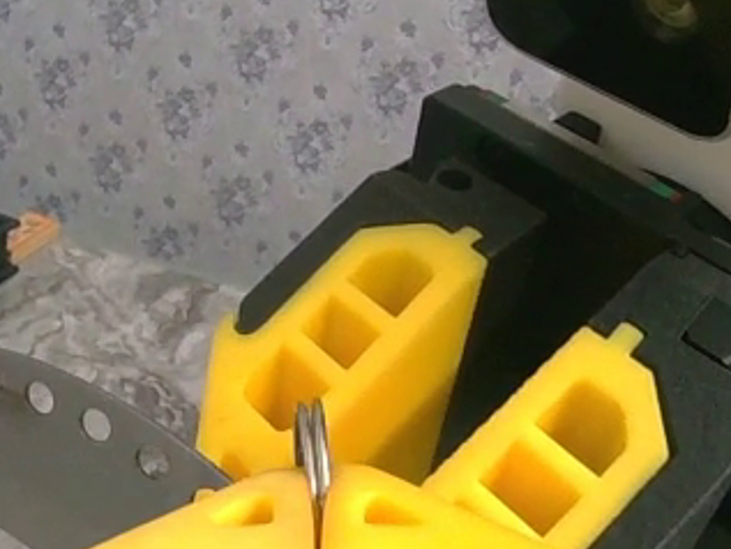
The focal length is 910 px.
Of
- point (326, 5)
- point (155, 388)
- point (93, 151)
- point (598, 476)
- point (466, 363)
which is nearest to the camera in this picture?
point (598, 476)

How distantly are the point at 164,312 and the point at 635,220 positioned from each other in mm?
550

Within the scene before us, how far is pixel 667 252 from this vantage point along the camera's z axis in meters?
0.137

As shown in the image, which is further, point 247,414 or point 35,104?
point 35,104

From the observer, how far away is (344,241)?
0.464 feet

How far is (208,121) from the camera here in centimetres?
74.3

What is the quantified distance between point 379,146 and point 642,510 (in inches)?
24.46

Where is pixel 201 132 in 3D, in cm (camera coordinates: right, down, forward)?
(-13.8, -12.0, 75.0)

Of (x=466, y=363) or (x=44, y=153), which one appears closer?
(x=466, y=363)

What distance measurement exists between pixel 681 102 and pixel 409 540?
0.077 meters

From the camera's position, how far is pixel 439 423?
159 mm

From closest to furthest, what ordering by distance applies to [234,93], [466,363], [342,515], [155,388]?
1. [342,515]
2. [466,363]
3. [155,388]
4. [234,93]

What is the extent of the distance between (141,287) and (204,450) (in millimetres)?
569

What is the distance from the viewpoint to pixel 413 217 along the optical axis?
144 mm

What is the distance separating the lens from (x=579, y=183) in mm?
146

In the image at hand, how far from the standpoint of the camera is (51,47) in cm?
74.3

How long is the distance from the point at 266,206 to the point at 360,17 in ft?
0.599

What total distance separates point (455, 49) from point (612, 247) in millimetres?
555

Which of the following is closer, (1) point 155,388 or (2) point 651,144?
(2) point 651,144

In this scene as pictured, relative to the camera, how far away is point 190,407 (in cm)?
57.3

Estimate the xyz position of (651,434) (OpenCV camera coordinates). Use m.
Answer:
(0.036, 0.020, 0.119)

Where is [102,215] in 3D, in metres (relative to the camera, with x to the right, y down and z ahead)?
(-0.239, -0.053, 0.805)

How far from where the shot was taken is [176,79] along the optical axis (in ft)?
2.404
